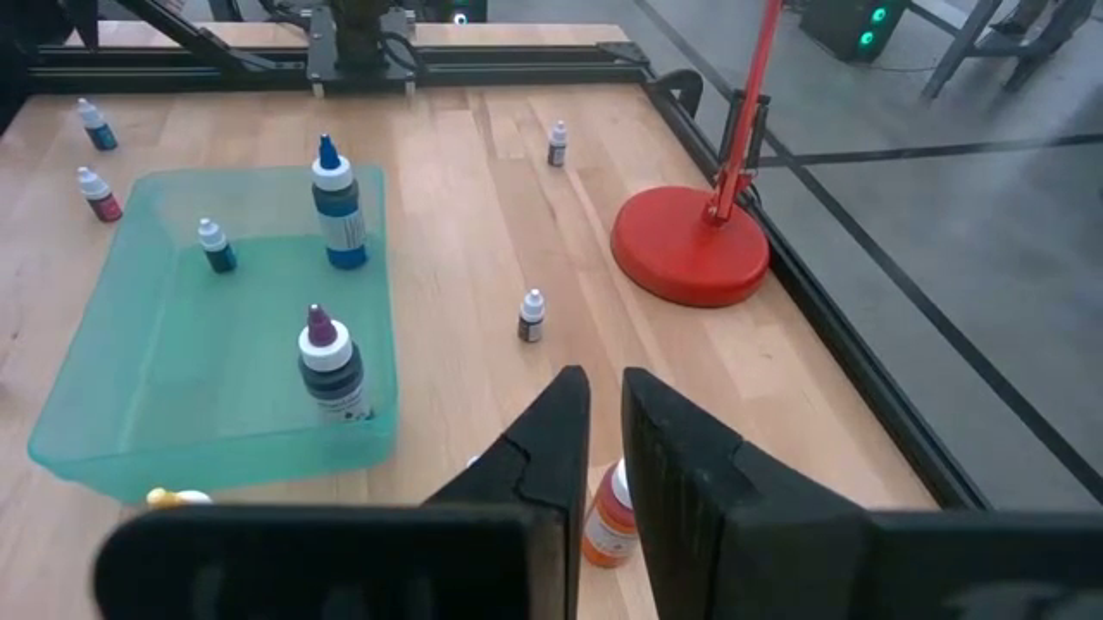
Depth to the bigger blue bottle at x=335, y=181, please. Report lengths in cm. 41.8 cm
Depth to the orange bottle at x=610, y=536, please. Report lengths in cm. 31.2 cm
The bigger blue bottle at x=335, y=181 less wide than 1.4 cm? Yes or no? no
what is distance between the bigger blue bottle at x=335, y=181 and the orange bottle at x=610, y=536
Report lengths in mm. 312 mm
